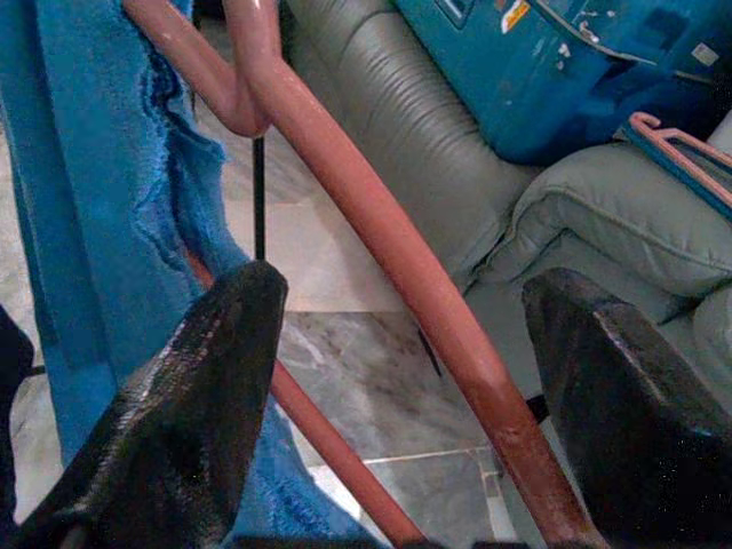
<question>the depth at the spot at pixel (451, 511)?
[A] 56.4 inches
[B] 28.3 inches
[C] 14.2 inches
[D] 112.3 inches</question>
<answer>[B]</answer>
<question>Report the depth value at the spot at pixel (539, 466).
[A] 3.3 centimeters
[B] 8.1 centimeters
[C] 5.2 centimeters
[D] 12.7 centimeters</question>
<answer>[B]</answer>
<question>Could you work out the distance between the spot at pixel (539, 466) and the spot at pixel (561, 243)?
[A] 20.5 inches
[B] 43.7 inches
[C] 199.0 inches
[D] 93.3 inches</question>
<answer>[A]</answer>
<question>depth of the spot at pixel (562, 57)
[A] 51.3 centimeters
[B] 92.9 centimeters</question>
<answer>[A]</answer>
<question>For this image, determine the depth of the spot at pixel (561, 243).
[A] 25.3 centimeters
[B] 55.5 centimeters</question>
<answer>[B]</answer>
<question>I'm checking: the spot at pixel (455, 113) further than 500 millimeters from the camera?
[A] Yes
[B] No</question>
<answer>[A]</answer>
